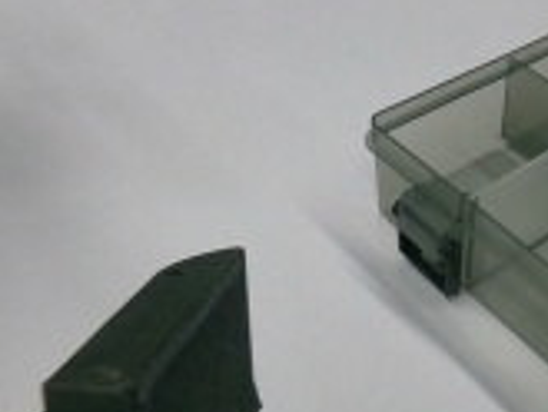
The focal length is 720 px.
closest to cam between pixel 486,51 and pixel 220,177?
pixel 220,177
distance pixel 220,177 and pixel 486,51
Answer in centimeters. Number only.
14.3
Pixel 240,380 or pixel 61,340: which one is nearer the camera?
pixel 240,380
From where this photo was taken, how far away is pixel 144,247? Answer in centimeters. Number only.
26.5
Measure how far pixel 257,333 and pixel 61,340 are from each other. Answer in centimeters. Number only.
6.0
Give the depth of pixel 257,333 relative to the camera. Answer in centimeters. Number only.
23.1
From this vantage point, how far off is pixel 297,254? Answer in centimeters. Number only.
25.3
